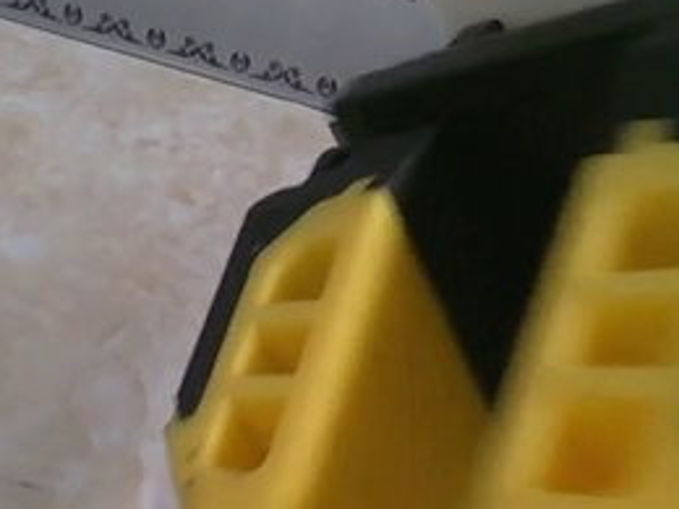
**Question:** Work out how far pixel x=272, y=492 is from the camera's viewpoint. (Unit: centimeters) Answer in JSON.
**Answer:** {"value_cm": 11.5}

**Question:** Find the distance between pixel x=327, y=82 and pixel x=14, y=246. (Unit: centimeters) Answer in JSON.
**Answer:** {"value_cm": 29.7}

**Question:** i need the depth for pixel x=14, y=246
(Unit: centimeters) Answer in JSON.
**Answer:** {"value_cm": 46.2}

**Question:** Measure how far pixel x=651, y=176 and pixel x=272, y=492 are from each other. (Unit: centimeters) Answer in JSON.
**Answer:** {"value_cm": 5.2}

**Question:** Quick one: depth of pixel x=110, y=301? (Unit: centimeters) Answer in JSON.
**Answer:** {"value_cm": 44.8}

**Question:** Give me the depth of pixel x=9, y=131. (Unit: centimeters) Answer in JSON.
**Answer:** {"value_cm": 52.8}

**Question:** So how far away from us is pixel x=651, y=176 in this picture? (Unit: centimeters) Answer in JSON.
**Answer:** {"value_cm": 10.7}

